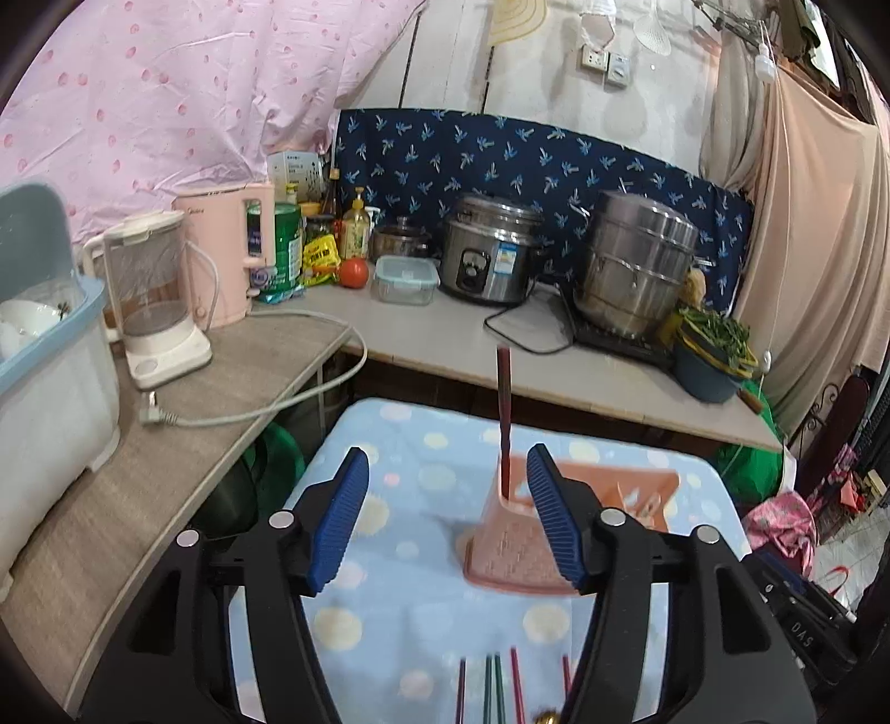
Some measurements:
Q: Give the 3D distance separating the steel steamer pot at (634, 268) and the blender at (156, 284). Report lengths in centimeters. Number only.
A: 87.1
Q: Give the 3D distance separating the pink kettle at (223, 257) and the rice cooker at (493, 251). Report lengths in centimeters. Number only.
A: 57.0
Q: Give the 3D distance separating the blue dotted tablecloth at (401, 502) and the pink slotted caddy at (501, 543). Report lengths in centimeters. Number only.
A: 16.2
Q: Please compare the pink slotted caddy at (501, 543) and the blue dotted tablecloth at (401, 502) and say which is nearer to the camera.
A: pink slotted caddy
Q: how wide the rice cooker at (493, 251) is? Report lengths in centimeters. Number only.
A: 23.8
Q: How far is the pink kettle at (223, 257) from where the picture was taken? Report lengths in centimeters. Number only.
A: 46.5
